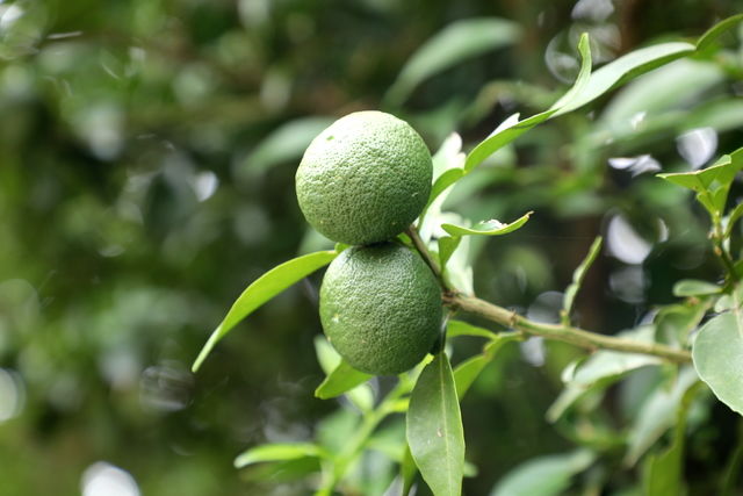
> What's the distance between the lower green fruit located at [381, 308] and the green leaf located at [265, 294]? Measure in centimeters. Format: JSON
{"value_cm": 4.5}
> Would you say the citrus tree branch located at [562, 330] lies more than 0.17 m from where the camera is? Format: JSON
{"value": true}
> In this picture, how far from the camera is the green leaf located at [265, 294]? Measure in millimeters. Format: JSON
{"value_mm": 398}
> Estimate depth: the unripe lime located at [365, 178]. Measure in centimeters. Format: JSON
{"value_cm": 37.2}
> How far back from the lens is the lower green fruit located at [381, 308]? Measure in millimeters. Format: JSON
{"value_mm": 376}
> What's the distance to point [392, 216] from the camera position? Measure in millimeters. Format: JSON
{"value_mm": 374}
